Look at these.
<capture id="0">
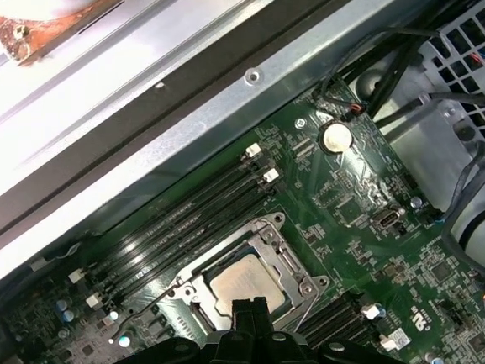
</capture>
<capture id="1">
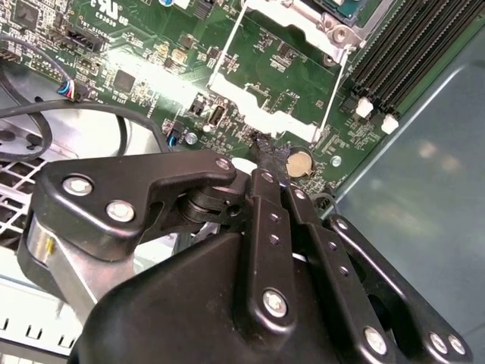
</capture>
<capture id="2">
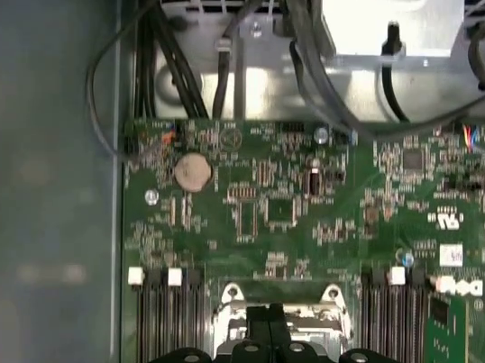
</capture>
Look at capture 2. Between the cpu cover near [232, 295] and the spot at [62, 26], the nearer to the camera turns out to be the spot at [62, 26].
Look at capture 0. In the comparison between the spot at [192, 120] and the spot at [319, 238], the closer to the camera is the spot at [192, 120].
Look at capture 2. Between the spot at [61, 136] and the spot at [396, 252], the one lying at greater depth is the spot at [396, 252].
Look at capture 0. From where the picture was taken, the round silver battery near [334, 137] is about 23.6 cm away.
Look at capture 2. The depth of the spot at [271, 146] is 20.0 cm.
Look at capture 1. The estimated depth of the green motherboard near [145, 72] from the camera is 17.9 cm.
